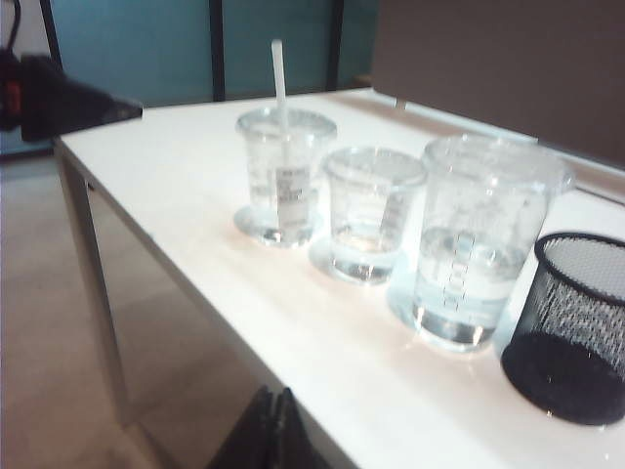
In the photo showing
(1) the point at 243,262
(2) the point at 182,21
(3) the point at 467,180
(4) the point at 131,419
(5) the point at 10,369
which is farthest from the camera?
(2) the point at 182,21

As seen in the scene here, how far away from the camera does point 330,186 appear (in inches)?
15.07

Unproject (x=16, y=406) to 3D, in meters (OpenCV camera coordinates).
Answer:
(-0.764, 0.440, 1.122)

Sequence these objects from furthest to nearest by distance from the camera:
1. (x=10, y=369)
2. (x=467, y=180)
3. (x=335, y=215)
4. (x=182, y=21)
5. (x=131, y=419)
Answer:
(x=182, y=21) > (x=10, y=369) > (x=131, y=419) > (x=335, y=215) > (x=467, y=180)

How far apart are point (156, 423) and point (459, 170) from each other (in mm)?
1076

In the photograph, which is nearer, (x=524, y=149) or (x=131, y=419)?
(x=524, y=149)

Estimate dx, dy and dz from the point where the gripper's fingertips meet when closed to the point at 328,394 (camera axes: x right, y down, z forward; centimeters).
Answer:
(1.6, 6.9, 19.8)

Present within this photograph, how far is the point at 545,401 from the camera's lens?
0.959ft

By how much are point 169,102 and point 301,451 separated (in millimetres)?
3106

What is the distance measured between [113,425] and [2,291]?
77.5 cm

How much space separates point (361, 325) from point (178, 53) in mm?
2855

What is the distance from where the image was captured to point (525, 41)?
76.8 cm

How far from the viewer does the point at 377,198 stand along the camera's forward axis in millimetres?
353

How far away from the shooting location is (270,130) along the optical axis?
1.322ft

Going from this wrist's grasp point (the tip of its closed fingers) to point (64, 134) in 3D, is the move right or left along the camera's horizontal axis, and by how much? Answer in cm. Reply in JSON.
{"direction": "left", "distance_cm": 18.0}

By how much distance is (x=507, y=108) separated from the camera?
83.3 cm

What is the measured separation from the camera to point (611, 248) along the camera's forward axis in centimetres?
30.9

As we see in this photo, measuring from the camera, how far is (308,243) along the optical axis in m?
0.464

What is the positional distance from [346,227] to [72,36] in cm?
261.8

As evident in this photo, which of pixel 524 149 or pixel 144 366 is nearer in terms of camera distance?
pixel 524 149

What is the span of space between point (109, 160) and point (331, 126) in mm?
371

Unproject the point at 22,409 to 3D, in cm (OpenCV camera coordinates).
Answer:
(-74.1, 44.4, 111.4)

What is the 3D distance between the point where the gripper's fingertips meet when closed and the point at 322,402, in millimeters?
206

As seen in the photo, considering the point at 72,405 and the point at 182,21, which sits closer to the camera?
the point at 72,405

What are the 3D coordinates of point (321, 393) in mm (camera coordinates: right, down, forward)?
(2, 106, 294)

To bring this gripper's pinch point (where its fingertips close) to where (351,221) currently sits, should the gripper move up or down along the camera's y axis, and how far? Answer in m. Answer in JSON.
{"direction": "up", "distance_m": 0.047}

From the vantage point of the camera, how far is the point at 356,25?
356.8 cm
